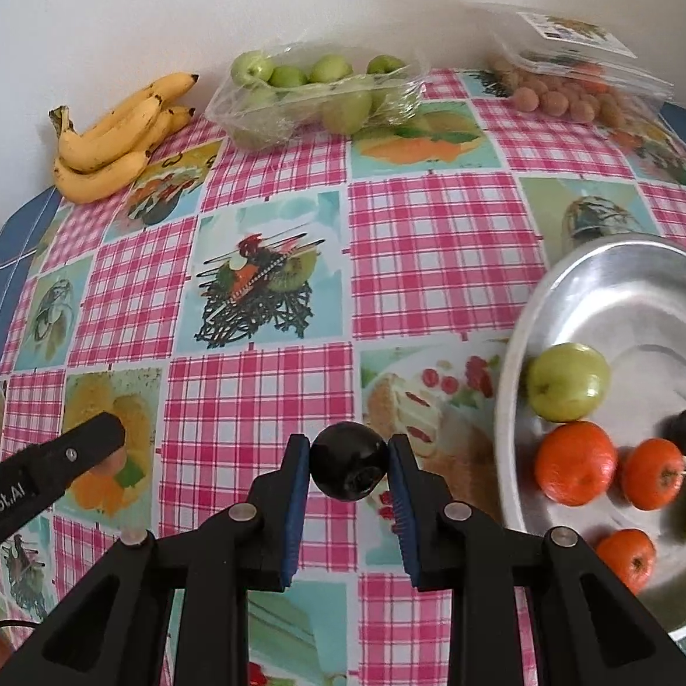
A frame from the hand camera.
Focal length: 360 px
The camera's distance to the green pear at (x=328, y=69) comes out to 10.2 in.
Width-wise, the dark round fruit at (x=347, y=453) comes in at 1.0 in.
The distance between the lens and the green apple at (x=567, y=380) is 5.2 in.
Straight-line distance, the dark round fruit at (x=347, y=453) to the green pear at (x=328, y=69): 13.2 in.
